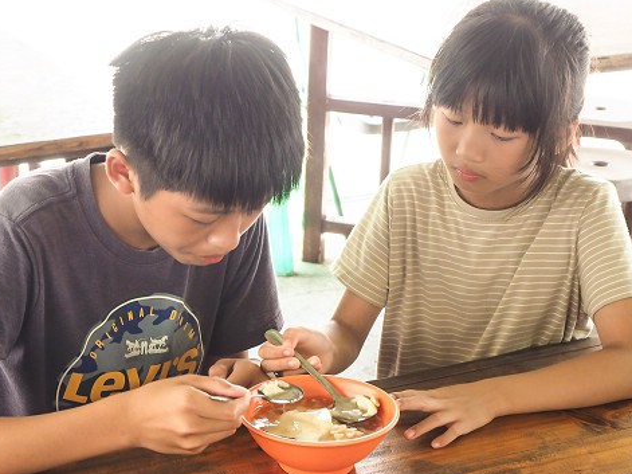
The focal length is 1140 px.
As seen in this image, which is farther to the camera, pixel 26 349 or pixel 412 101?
pixel 412 101

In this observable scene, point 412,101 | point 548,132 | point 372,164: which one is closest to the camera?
point 548,132

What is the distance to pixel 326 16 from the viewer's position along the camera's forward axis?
3.62m

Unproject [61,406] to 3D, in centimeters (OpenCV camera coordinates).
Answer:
(-35, 23, 153)

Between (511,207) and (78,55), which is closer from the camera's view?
(511,207)

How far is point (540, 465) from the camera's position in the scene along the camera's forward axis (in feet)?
4.52

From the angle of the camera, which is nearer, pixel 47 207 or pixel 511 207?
pixel 47 207

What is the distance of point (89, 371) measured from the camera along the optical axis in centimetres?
153

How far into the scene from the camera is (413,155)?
5382 mm

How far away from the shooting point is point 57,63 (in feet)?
10.5

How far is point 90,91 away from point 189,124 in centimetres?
161

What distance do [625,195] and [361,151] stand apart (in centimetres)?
237

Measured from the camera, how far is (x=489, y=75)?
5.70 ft

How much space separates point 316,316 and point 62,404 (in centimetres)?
224

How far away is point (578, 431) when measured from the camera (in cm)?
147

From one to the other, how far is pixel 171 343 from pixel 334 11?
233 cm

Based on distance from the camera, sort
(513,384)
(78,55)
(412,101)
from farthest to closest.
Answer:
(78,55) → (412,101) → (513,384)

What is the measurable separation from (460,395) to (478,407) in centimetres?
3

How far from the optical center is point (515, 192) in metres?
1.89

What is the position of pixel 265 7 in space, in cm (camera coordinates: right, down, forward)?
(-34, -155, 769)

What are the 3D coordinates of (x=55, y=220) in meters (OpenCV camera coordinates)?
(-0.33, -0.02, 1.42)

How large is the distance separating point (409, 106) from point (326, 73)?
1.05 ft

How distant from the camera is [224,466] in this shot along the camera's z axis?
1.32 m
